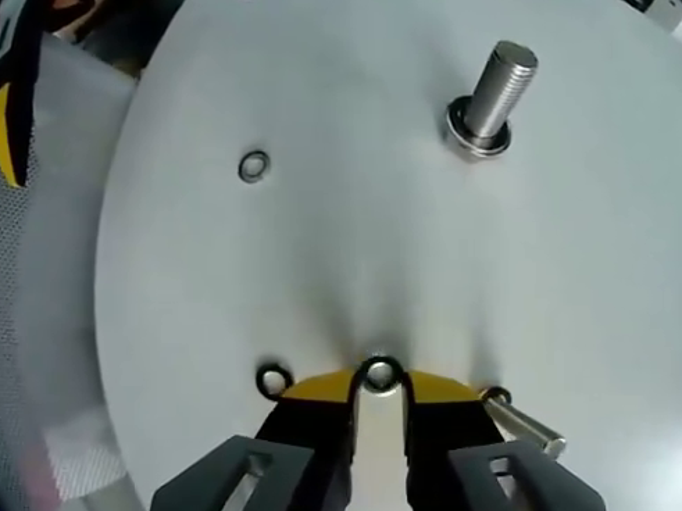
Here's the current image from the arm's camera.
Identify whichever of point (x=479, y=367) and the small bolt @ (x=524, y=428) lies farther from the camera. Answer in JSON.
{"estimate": "point (x=479, y=367)"}

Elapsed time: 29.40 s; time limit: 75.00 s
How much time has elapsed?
29.40 s

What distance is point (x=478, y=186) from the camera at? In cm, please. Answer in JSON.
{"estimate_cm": 13.6}

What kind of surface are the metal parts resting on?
A smooth, pale, rounded tabletop

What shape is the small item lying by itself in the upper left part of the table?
A ring

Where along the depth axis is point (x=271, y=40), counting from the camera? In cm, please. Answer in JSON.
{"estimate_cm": 17.3}

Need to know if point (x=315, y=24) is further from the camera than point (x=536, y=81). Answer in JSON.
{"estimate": true}

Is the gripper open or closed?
Nearly closed, around a small ring

